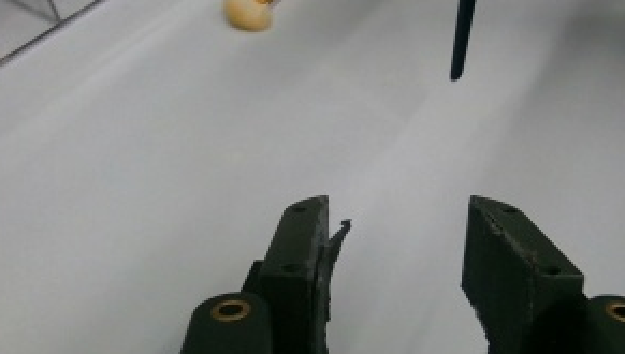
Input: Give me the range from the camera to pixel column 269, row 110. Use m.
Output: Its depth is about 0.235 metres.
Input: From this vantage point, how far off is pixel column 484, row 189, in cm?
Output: Roughly 21.4 centimetres from the viewpoint.
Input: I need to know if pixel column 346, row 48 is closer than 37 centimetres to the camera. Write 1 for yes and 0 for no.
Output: 1
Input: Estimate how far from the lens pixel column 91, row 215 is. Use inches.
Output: Its depth is about 7.8 inches.
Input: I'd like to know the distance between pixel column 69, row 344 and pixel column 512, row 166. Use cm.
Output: Just about 20.1 centimetres.
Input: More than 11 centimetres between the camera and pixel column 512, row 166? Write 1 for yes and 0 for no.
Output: 1
